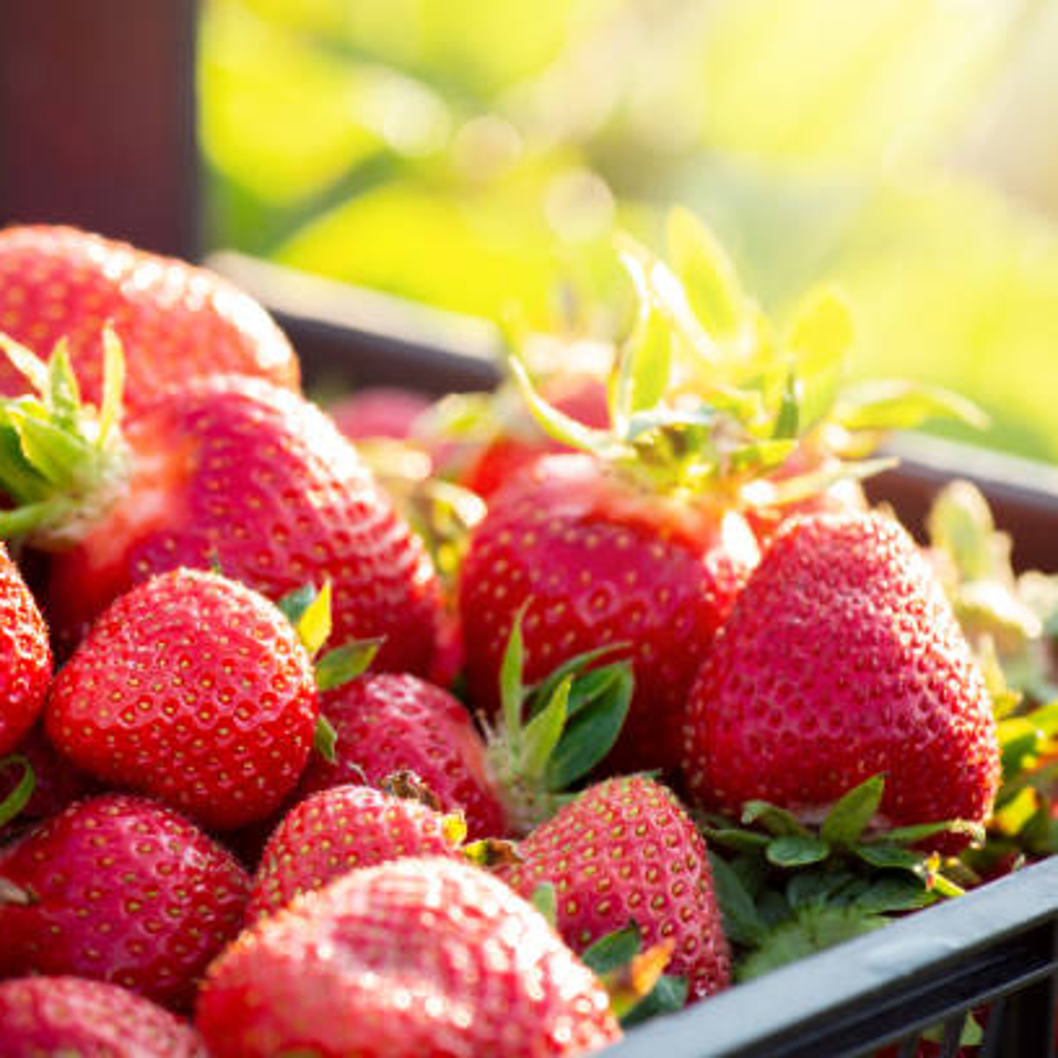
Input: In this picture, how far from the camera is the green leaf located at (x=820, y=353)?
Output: Depth: 32.2 centimeters.
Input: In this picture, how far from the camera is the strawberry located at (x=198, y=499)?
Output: Depth: 29.9 centimeters.
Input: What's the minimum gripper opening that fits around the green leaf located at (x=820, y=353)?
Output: Probably around 0.6 centimeters.
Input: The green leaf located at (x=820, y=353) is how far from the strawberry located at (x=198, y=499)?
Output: Close to 7.5 centimeters.
